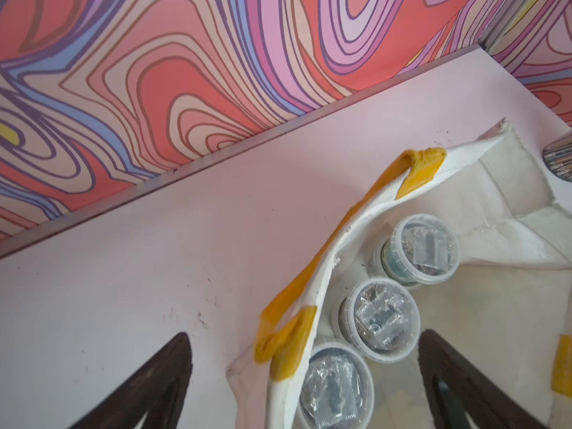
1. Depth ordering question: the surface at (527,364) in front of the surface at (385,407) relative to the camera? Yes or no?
yes
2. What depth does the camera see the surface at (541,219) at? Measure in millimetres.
176
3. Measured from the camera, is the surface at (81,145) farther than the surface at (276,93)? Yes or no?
no
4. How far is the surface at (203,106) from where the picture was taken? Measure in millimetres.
380
